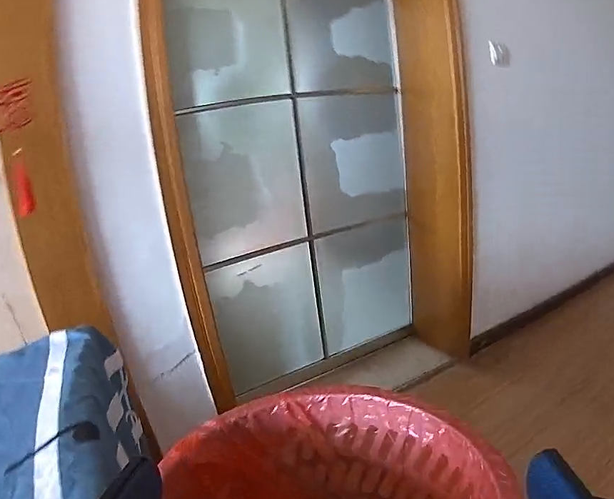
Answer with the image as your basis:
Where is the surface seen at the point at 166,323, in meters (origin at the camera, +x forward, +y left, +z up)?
(1.074, 0.360, -0.177)

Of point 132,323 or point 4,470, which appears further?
point 132,323

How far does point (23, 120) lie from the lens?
1.499 ft

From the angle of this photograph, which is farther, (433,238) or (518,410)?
(433,238)

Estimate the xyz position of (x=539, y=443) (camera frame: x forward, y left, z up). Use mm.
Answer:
(1145, -731, -589)

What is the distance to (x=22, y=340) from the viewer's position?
35.07 inches

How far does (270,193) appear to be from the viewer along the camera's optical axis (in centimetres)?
146.3

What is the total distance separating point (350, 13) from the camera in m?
1.450

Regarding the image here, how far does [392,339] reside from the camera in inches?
72.66

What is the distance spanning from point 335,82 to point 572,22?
1276mm

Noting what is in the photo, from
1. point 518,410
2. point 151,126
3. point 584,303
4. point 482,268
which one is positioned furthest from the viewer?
point 584,303

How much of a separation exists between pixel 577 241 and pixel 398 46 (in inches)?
52.24

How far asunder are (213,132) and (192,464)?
1159mm

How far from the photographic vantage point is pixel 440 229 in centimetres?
158.7

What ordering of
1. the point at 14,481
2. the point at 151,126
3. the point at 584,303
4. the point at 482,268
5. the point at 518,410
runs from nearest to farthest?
the point at 14,481, the point at 151,126, the point at 518,410, the point at 482,268, the point at 584,303

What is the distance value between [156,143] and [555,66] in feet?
5.488

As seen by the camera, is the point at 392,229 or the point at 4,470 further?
the point at 392,229

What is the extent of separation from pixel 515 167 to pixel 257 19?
1106mm

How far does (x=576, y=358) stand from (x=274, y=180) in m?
1.393

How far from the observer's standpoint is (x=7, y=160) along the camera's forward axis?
796mm

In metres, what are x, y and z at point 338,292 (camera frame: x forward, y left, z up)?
(1.678, -0.121, -0.163)

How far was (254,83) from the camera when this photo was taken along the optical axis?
1.352 meters

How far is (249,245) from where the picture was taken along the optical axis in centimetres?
146.5
